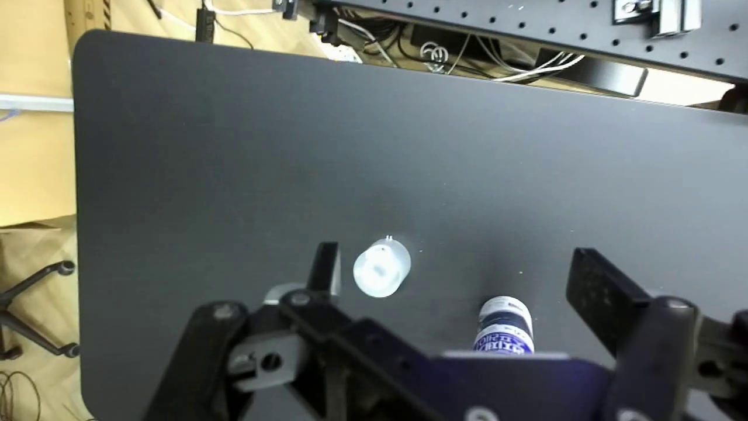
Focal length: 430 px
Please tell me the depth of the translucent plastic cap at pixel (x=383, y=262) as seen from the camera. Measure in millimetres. The camera is 500 millimetres from the translucent plastic cap at pixel (x=383, y=262).
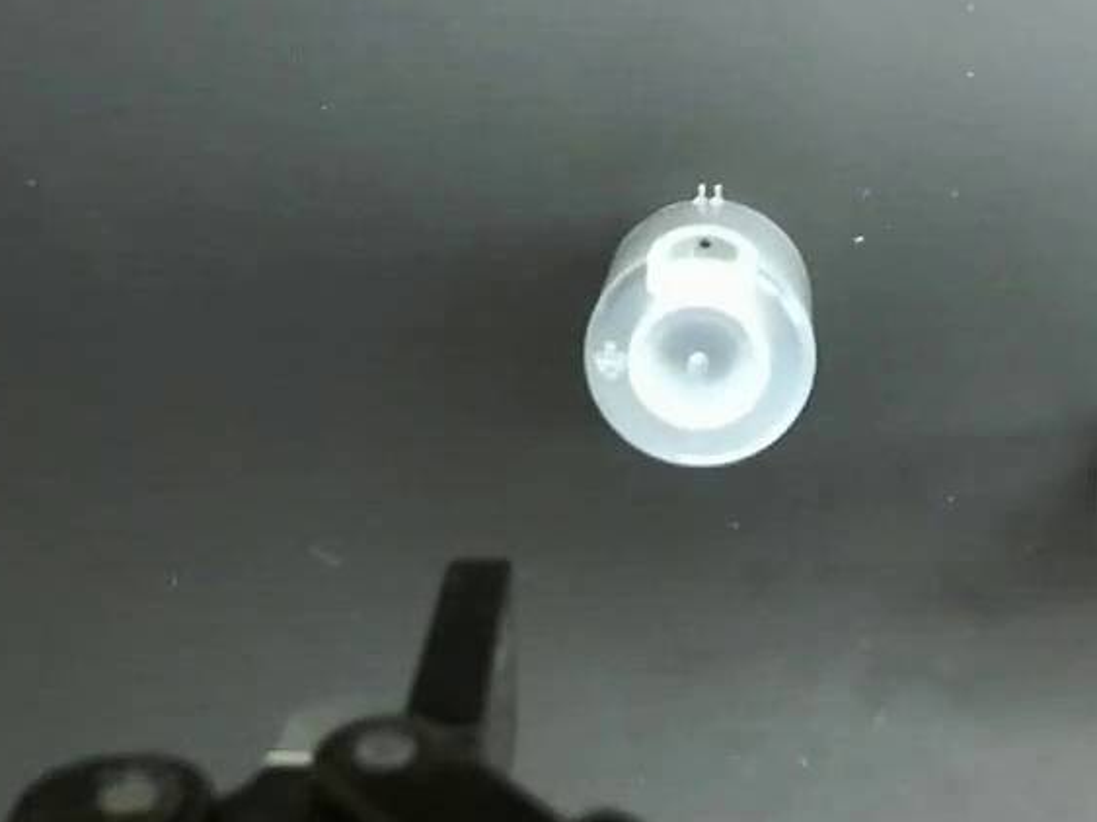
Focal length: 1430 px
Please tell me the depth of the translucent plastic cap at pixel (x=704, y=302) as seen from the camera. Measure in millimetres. The camera is 355 millimetres from the translucent plastic cap at pixel (x=704, y=302).
